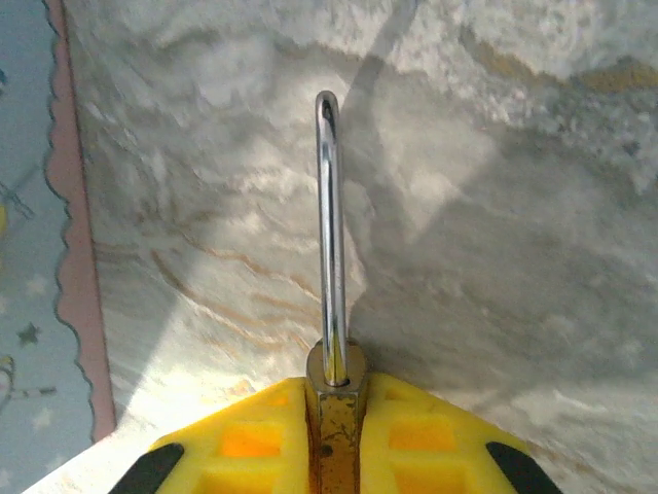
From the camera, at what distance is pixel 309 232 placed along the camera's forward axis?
0.323ft

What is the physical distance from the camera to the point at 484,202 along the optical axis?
0.079 m

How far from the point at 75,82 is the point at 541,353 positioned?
15.1cm

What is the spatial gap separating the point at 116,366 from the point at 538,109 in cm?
15.6

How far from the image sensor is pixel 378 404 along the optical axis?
7.7 cm

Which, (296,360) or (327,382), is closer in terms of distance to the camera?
(327,382)

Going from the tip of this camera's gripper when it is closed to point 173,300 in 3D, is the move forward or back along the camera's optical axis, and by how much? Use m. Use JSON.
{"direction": "forward", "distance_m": 0.033}

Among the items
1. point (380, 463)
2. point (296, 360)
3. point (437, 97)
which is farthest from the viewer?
point (296, 360)

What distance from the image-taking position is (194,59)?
104 millimetres

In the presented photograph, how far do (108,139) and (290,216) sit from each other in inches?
2.75

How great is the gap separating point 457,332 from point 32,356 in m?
0.128

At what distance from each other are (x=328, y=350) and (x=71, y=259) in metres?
0.101

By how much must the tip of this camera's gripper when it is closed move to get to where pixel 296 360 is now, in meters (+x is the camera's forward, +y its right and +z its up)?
(0.015, -0.010, 0.005)

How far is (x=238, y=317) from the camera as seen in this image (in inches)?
4.52

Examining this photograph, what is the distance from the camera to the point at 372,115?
85 mm

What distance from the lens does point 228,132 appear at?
103 millimetres

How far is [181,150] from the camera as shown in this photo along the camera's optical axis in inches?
4.41

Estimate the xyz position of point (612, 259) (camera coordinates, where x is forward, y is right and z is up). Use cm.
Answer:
(7.1, 5.0, -0.2)

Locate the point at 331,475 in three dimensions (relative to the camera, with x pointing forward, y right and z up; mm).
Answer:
(82, 0, -47)

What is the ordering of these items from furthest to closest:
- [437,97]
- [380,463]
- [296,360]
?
[296,360] → [437,97] → [380,463]

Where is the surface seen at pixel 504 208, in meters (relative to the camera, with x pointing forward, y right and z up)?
(0.077, 0.034, 0.008)

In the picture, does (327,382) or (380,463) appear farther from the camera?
(327,382)

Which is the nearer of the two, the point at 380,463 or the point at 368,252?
the point at 380,463

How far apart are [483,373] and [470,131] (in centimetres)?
5.0

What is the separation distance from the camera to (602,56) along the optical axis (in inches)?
2.59

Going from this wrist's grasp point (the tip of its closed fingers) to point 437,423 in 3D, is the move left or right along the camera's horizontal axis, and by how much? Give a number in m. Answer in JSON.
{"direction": "right", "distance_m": 0.018}

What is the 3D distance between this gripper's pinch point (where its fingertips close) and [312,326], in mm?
19
